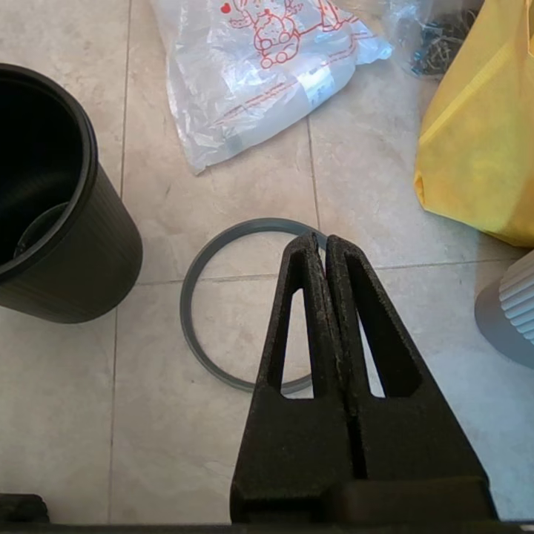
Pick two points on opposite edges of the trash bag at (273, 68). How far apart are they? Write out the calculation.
Actual size ≈ 36.2 cm
Opposite edges: (167, 87), (391, 48)
Apparent size = √((391 − 167)² + (87 − 48)²) = 227 px
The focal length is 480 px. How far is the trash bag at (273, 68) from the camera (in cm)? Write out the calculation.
Depth = focal length × actual size ÷ apparent size = 480 × 36.2 ÷ 227 = 76.5 cm
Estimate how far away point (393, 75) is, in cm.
80.0
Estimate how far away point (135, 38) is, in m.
0.82
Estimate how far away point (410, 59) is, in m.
0.80
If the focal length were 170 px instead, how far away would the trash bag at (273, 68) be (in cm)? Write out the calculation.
Depth = focal length × actual size ÷ apparent size = 170 × 36.2 ÷ 227 = 27.1 cm
